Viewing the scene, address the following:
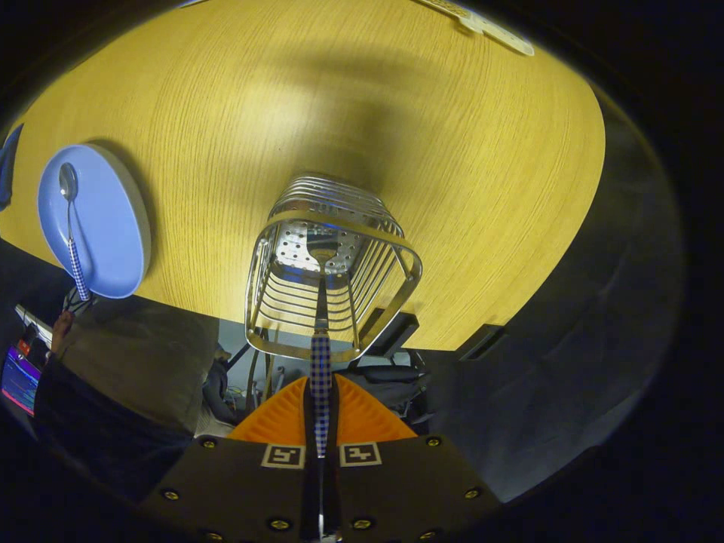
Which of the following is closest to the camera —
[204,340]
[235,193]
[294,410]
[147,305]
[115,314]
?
[294,410]

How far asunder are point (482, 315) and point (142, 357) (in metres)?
0.525

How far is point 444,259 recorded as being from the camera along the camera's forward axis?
0.241 m

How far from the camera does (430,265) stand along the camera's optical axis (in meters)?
0.244

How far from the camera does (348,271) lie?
220mm

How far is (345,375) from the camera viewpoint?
36.62 inches

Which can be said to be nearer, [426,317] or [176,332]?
[426,317]

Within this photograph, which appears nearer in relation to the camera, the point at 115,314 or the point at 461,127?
the point at 461,127

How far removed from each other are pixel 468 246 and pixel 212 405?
705mm

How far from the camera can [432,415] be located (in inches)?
34.73

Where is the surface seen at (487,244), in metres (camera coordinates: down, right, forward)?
(-0.033, 0.132, 0.234)

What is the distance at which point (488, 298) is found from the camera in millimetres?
290

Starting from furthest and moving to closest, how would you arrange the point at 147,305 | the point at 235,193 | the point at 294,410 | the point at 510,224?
the point at 147,305, the point at 510,224, the point at 235,193, the point at 294,410

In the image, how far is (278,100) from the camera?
0.131 meters

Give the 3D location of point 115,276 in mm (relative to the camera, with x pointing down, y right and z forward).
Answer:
(2, -296, 189)

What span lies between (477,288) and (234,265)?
0.272 m

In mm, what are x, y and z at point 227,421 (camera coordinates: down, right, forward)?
(480, -354, 488)

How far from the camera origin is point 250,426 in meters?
0.073

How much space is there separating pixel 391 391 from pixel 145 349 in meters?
0.967

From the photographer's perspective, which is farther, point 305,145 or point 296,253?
point 296,253

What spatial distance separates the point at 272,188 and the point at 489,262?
0.232 m

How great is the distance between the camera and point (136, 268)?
0.604ft

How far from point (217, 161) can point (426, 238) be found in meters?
0.196
